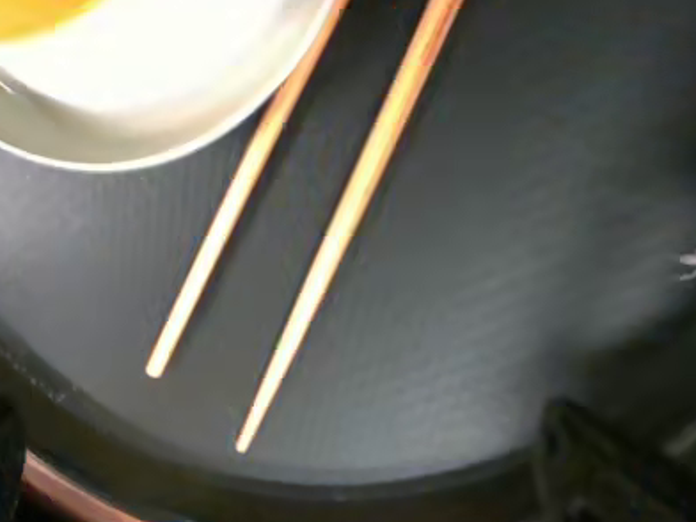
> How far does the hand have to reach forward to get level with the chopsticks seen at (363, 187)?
approximately 0.107 meters
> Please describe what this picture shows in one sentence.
Two light wooden sticks resembling chopsticks lie on a dark round surface, with part of a white bowl-like container holding something yellow-orange at the upper left.
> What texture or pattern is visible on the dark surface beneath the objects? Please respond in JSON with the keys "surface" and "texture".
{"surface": "dark grey", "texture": "fine, faint ridges"}
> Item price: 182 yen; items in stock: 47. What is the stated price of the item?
The stated price of the item is 182 yen.
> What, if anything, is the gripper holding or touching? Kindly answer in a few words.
Nothing that can be seen.
